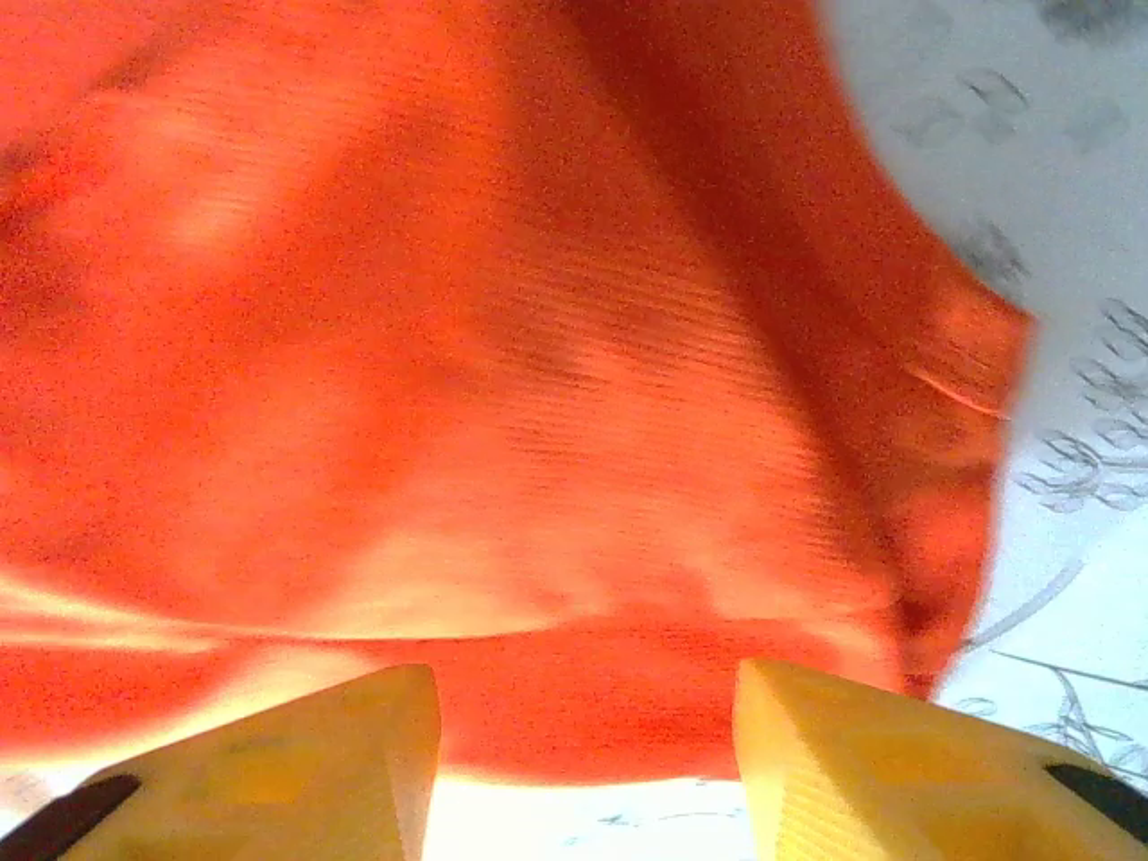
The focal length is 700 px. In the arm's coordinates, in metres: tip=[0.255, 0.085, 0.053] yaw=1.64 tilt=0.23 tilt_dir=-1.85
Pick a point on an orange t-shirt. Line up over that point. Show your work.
Orange t-shirt: pixel (521, 348)
Going straight down, the gripper lands at: (624, 568)
Offset right in the picture: about -0.016 m
Offset up in the picture: about 0.039 m
Picture right, in the arm's axes = (cos(yaw), sin(yaw)) = (cos(1.64), sin(1.64)) = (-0.069, 0.998)
Picture up, in the arm's axes = (-sin(yaw), cos(yaw)) = (-0.998, -0.069)
Move = offset right * picture right + offset up * picture up = -0.016 * (-0.069, 0.998) + 0.039 * (-0.998, -0.069) = (-0.038, -0.019) m
Target = tip + move = (0.255, 0.085) + (-0.038, -0.019) = (0.217, 0.066) m
Distance to move = sqrt((-0.038)^2 + (-0.019)^2) = 0.042 m
Lined up already (within 0.02 m)? 0.042 >= 0.02, so no
